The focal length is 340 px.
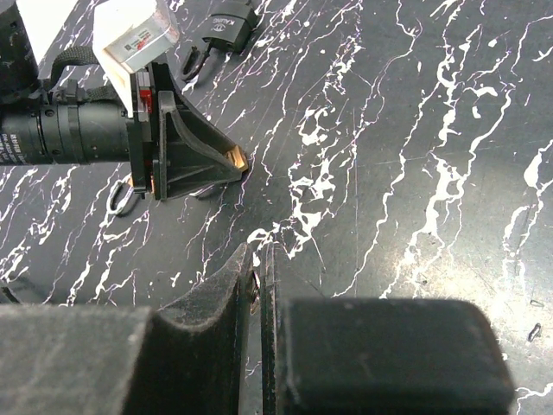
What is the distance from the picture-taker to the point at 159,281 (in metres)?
0.351

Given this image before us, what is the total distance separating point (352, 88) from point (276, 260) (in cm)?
26.3

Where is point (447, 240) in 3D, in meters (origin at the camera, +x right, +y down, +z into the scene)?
(0.128, 0.023, 0.255)

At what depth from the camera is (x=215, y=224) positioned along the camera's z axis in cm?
34.4

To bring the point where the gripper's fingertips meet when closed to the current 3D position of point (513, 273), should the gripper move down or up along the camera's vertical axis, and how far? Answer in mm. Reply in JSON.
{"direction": "down", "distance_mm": 27}

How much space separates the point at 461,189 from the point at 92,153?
0.285m

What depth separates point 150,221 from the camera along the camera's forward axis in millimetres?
380

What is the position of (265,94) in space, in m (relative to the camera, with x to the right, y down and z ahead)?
(-0.012, -0.127, 0.371)

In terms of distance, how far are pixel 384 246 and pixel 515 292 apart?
0.091 meters

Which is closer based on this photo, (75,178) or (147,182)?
(147,182)

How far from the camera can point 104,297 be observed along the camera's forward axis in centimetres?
37.4

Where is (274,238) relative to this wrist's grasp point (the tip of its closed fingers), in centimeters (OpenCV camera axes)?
(0.6, 0.8, 16.4)

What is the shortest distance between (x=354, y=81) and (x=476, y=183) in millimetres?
149

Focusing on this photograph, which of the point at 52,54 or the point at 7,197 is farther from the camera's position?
the point at 52,54

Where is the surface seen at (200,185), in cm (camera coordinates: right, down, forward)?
(-7.1, -2.4, 31.8)

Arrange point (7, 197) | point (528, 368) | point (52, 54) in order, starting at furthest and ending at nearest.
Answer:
point (52, 54)
point (7, 197)
point (528, 368)

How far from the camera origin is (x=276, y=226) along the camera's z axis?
12.44 inches

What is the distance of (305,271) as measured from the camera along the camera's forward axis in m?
0.293

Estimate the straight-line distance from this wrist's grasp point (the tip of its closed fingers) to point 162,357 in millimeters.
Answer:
112

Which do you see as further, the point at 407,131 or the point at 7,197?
the point at 7,197

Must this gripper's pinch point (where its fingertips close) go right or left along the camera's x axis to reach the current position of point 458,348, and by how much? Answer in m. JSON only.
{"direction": "right", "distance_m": 0.025}

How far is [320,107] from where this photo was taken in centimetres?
33.7

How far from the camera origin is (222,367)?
0.198 feet

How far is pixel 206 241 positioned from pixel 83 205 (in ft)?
0.677

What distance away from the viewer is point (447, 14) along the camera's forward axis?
0.313 m

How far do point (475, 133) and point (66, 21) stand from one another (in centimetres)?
70.6

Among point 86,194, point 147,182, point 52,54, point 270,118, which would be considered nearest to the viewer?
point 147,182
